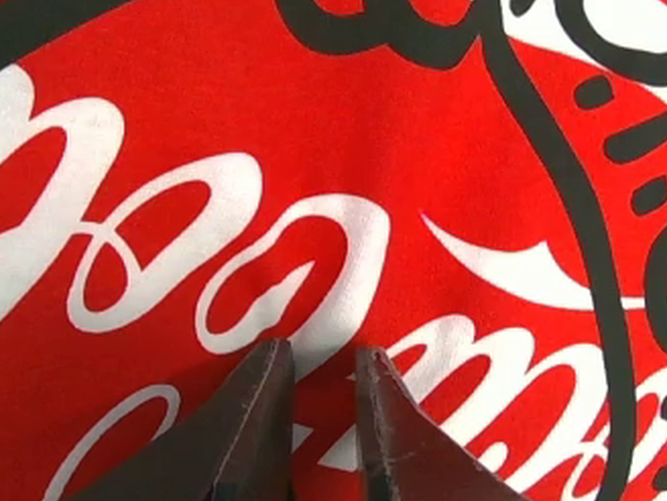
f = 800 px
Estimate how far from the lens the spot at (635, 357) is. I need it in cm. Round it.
18 cm
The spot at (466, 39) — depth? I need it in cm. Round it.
15 cm
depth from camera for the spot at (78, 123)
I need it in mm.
120 mm
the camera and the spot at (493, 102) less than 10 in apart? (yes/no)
yes
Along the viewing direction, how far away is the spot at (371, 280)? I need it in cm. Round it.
15 cm
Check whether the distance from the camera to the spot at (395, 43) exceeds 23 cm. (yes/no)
no
